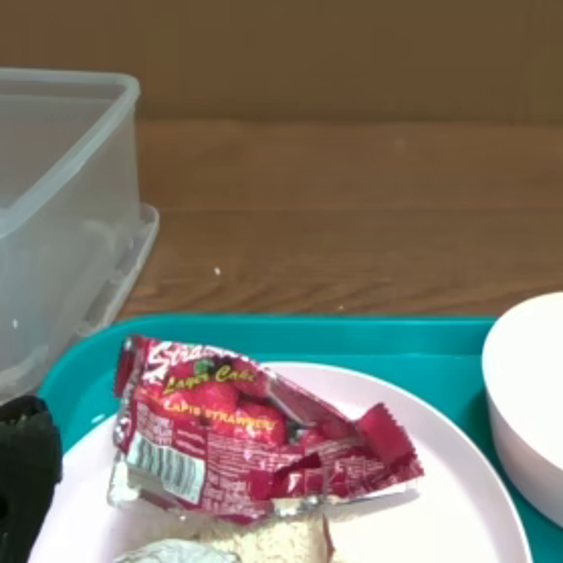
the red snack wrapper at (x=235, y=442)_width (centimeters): 5.6
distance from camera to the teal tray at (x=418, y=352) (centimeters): 34.6
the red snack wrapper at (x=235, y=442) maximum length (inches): 4.6
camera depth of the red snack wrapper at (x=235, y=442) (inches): 10.5
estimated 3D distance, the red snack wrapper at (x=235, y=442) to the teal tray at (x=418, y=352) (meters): 0.114
